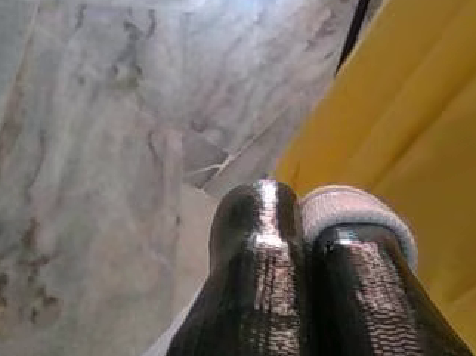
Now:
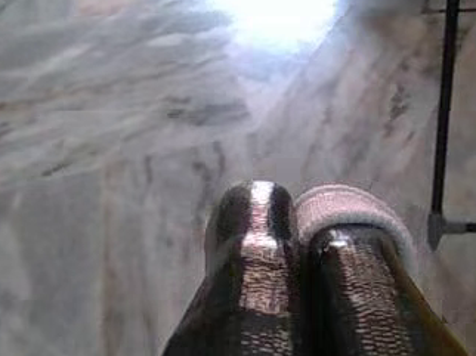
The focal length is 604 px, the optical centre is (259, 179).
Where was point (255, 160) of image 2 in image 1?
[182, 34]
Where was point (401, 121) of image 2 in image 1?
[324, 41]
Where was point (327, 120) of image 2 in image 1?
[259, 21]
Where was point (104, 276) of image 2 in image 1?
[11, 92]
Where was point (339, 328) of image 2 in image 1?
on the gripper
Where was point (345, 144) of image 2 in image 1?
[268, 45]
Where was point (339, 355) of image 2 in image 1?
on the gripper
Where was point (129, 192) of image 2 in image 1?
[56, 28]
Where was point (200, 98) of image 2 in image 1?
out of view
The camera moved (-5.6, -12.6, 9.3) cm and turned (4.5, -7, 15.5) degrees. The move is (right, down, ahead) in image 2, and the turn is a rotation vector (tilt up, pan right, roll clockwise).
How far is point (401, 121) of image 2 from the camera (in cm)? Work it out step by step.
Match in image 1: (324, 41)
Lens distortion: small
With the camera's turn undone = (324, 41) rotated by (-4.5, 7, -15.5) degrees = (364, 66)
Shift in y = 66 - 121 = -55 px
Pixels from centre = 66 - 179 = -113 px
Depth = (focal length * move down - pixels from centre * move ahead) / shift = (604 * (-12.6) - (-113) * 9.3) / (-55) = (-7610.4 - (-1050.9)) / (-55) = -6559.5 / (-55) = 119.3 cm
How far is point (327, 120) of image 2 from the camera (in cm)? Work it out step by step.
Match in image 1: (259, 21)
Lens distortion: small
With the camera's turn undone = (259, 21) rotated by (-4.5, 7, -15.5) degrees = (296, 66)
Shift in y = 66 - 120 = -54 px
Pixels from centre = 66 - 179 = -113 px
Depth = (focal length * move down - pixels from centre * move ahead) / shift = (604 * (-12.6) - (-113) * 9.3) / (-54) = (-7610.4 - (-1050.9)) / (-54) = -6559.5 / (-54) = 121.5 cm
